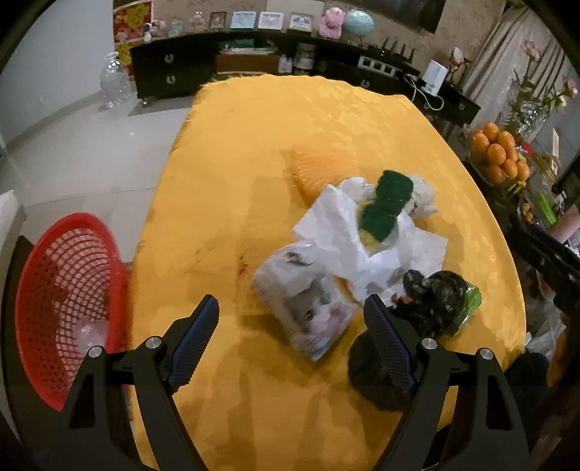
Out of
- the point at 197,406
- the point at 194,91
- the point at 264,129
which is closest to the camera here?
the point at 197,406

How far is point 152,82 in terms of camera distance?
0.852 meters

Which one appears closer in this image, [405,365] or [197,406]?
[405,365]

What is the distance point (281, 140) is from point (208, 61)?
111.3cm

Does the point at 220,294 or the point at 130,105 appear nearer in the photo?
the point at 220,294

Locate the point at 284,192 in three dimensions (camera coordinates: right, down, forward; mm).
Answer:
(-6, -51, 231)

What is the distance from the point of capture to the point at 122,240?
57.0cm

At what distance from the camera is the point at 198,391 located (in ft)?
0.412

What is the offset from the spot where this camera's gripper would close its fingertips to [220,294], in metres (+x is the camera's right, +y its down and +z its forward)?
(-0.054, 0.007, 0.036)

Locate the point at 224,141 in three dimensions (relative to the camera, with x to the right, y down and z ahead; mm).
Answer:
(-85, -130, 264)

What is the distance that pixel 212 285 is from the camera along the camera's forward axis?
0.556ft

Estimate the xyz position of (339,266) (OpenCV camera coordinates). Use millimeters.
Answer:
(39, 21, 175)

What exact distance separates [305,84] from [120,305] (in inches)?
20.58

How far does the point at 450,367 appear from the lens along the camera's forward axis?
2.09 inches

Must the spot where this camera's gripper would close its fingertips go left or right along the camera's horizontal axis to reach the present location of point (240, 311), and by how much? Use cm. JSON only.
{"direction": "left", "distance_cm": 3.8}

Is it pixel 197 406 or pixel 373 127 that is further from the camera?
pixel 373 127

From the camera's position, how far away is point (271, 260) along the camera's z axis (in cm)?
13.4

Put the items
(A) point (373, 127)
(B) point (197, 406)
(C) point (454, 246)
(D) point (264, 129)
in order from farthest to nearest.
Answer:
(A) point (373, 127) > (D) point (264, 129) > (C) point (454, 246) > (B) point (197, 406)

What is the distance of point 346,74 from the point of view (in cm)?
95.4

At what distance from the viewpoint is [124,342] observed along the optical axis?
4.85 inches

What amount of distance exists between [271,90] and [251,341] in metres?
0.433

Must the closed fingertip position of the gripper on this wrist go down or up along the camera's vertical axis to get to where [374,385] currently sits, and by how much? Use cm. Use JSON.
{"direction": "down", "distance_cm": 5.5}

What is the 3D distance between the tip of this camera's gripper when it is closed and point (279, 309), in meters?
0.011

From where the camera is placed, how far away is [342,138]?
1.013 feet

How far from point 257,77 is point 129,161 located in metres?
0.712

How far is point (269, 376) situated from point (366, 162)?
0.283 metres

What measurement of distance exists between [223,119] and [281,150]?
0.117 metres
